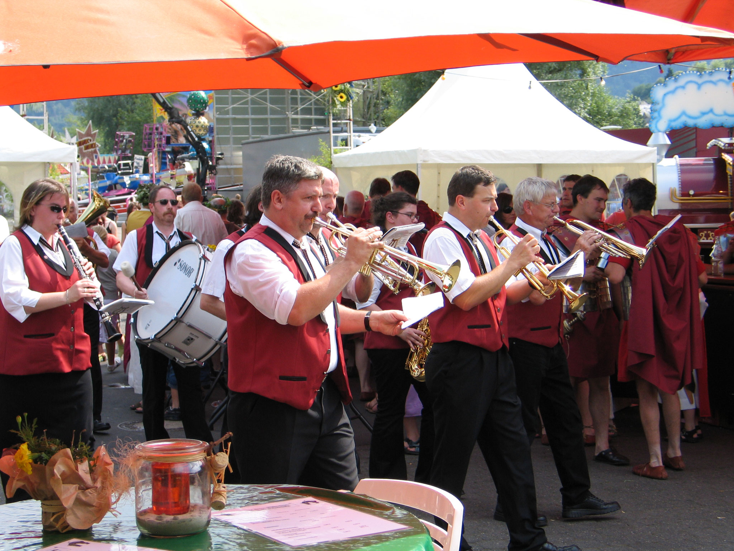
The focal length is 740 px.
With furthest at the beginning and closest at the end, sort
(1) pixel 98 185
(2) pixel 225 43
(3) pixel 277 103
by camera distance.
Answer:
(1) pixel 98 185 > (3) pixel 277 103 > (2) pixel 225 43

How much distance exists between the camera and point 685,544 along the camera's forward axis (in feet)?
13.9

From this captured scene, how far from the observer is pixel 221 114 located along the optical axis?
36000mm

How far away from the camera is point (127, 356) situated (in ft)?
27.4

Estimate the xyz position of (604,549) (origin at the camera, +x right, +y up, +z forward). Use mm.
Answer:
(1343, -1545, 4172)

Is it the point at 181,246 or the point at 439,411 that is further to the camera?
the point at 181,246

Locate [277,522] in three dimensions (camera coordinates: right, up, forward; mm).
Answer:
(-265, -730, 2189)

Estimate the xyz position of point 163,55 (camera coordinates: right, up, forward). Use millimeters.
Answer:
(-560, 604, 2031)

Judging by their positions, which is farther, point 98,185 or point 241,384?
point 98,185

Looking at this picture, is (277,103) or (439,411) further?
(277,103)

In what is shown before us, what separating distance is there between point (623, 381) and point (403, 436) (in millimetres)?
1771

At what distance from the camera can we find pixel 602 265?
18.1 ft

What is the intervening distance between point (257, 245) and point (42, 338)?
196 cm

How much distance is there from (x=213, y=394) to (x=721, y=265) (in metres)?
5.45

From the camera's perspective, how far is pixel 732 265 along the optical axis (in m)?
6.55

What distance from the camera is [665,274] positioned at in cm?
539

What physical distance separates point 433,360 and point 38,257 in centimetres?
235

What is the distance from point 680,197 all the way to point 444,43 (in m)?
7.96

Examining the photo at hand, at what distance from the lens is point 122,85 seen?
363cm

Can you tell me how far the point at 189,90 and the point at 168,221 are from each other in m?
2.13

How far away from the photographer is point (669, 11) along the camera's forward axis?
5.25 m

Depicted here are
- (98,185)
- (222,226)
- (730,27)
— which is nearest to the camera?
(730,27)

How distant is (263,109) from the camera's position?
3725 cm
